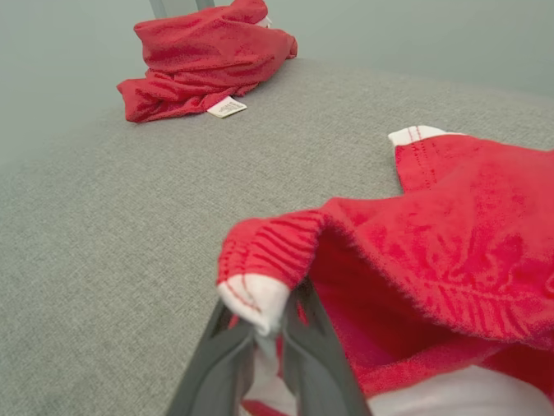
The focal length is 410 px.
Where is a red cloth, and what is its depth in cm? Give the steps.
Position in the image: (214, 54)
Endpoints: (192, 14), (217, 102)
Apparent span = sqrt((217 - 192)^2 + (102 - 14)^2) = 91 px
True span: about 7.8 cm
Distance from the camera = focal length * true span / apparent span = 410 * 7.8 / 91 = 35.1 cm
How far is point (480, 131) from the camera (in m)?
0.27
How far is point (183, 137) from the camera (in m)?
0.35
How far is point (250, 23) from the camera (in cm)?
40.0
